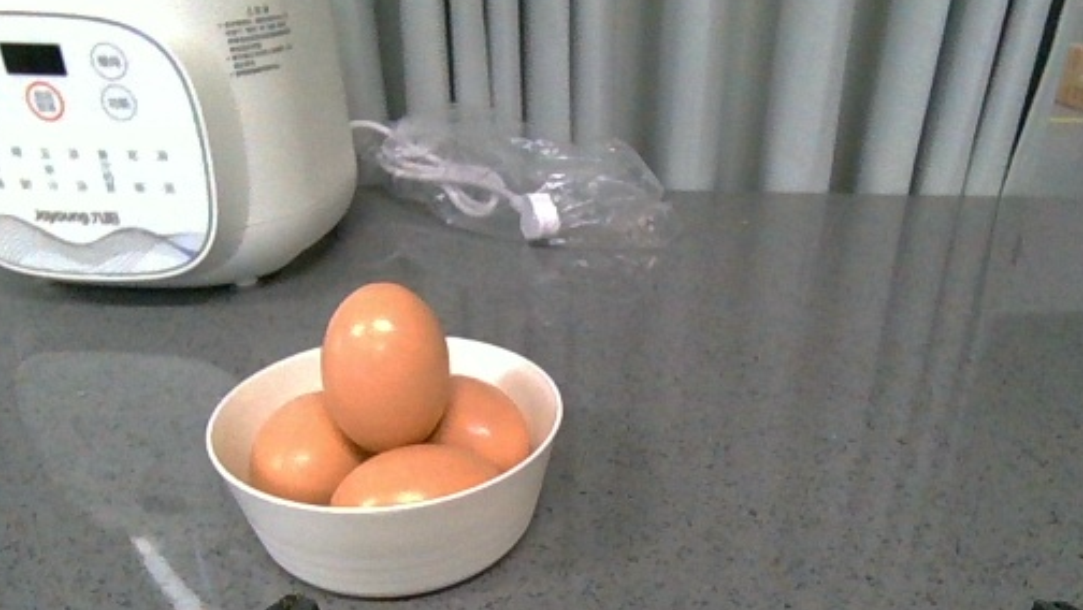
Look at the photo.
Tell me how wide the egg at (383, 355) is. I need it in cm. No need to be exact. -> 4 centimeters wide.
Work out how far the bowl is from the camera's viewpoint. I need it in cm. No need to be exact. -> Depth: 26 centimeters.
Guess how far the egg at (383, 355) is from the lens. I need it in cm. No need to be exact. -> Somewhere near 27 centimeters.
